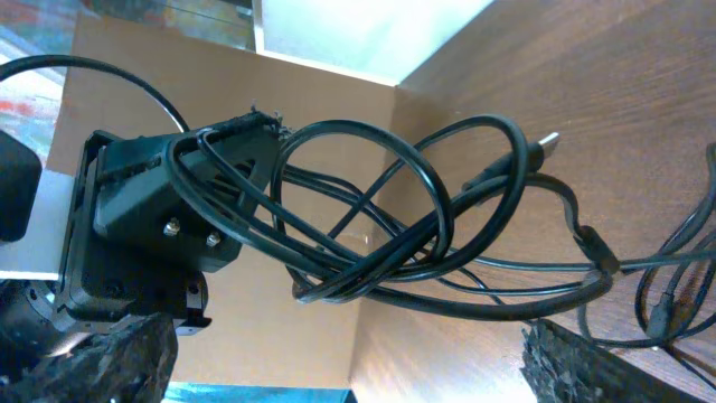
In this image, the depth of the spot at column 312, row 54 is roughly 877 millimetres.
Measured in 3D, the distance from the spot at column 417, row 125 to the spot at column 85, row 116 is 740 millimetres.
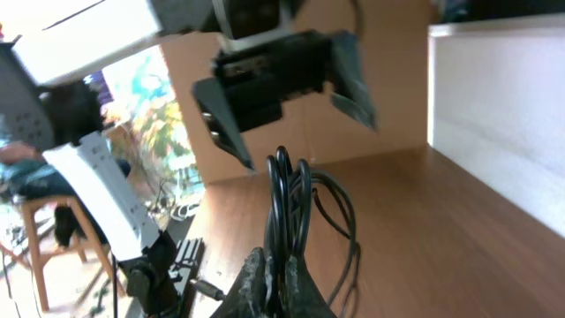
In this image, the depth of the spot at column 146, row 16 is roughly 293 millimetres.
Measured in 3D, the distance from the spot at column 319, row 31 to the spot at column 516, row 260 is 720 millimetres.
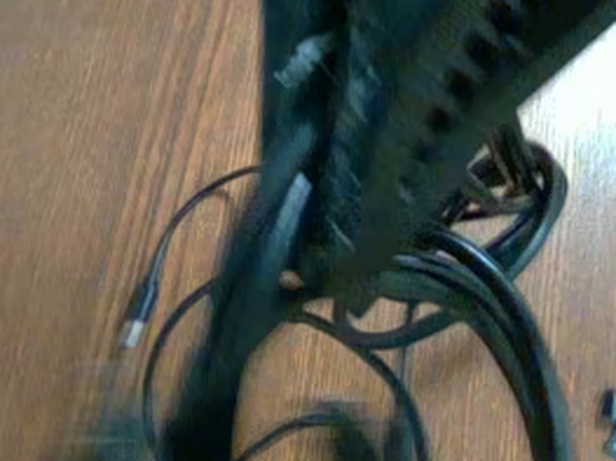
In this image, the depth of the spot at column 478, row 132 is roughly 100 millimetres.
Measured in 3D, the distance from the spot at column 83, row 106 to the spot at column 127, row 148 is 36 millimetres.
